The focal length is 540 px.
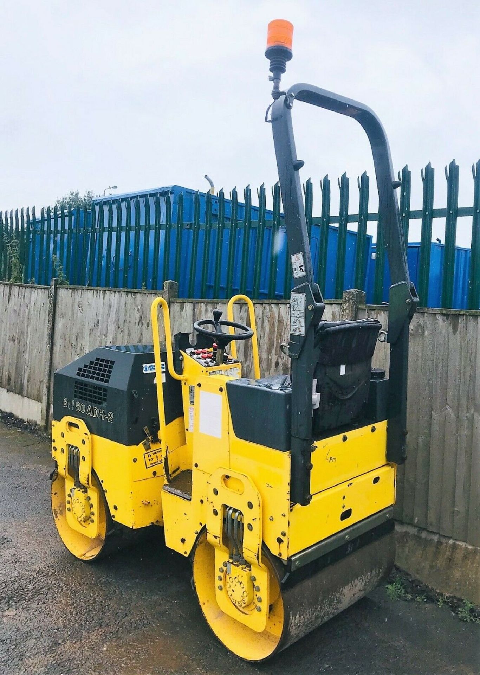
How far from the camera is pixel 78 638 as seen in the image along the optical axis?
10.1 ft

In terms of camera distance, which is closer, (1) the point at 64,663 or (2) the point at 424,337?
(1) the point at 64,663

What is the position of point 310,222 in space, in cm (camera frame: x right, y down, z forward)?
(62, -100, 470)

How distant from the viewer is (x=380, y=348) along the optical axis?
161 inches

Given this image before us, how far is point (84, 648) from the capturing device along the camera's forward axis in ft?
9.85

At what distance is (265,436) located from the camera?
104 inches

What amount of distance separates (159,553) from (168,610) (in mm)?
778

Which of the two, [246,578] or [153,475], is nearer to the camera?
[246,578]

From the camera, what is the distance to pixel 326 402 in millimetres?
2684

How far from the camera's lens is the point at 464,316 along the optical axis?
3.62 meters

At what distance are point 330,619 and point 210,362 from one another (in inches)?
68.2

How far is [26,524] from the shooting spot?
4.62 meters

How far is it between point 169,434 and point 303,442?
131 cm

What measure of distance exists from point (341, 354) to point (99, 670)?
82.5 inches

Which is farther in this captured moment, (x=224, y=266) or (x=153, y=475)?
(x=224, y=266)

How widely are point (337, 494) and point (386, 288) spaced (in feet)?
7.14

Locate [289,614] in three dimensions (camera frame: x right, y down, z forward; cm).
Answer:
(24, 137, 265)

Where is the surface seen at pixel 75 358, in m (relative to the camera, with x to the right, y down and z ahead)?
(-2.14, 0.27, 6.95)

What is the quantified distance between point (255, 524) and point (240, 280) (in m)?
3.05

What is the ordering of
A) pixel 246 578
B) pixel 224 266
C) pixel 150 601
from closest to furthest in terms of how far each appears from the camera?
pixel 246 578, pixel 150 601, pixel 224 266

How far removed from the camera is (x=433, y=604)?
11.6 ft

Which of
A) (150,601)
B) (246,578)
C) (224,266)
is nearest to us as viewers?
(246,578)

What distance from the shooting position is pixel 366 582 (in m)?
3.06
